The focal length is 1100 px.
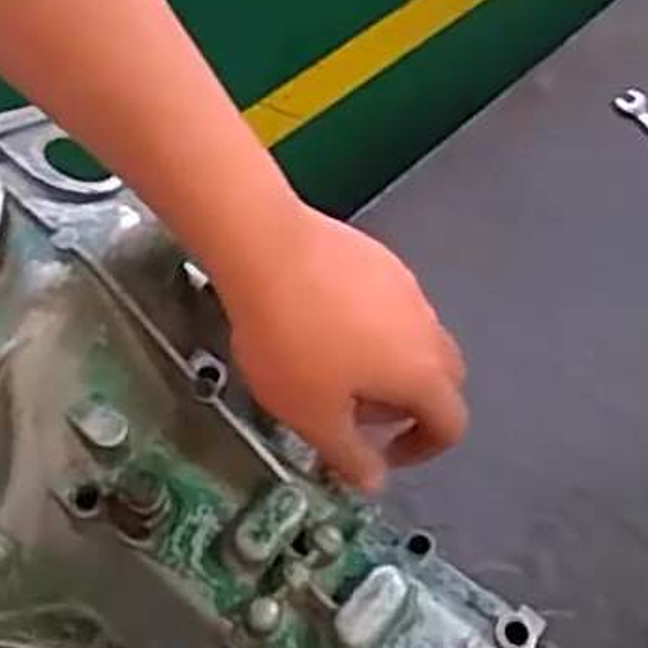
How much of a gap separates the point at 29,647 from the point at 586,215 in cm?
46.4

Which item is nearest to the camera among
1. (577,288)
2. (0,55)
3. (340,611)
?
(0,55)

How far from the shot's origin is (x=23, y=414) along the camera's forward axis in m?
0.415

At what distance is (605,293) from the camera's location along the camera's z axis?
71.6 cm

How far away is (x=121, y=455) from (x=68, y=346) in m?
0.050

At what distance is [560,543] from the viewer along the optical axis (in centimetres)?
62.7

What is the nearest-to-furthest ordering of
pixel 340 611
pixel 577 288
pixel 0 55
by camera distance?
pixel 0 55 < pixel 340 611 < pixel 577 288

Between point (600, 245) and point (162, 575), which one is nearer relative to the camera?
point (162, 575)

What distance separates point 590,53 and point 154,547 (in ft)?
1.894

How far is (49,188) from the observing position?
436 millimetres

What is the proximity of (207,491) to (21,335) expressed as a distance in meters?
0.097

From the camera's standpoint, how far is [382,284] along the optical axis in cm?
43.2

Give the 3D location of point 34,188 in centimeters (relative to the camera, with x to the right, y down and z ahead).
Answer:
(-11.5, -5.4, 43.3)

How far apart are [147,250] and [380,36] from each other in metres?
1.431

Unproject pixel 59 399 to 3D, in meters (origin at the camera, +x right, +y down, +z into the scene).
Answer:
(-0.101, 0.028, 0.421)

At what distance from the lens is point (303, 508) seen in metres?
0.427

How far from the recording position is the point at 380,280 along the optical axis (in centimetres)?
43.2

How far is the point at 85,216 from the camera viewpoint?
437 millimetres

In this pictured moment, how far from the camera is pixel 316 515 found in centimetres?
43.4

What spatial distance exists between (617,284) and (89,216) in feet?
1.319

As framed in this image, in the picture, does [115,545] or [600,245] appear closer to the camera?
[115,545]

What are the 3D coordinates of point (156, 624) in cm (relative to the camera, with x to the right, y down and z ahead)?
(-7.0, 12.4, 46.7)

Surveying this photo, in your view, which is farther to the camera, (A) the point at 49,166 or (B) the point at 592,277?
(B) the point at 592,277
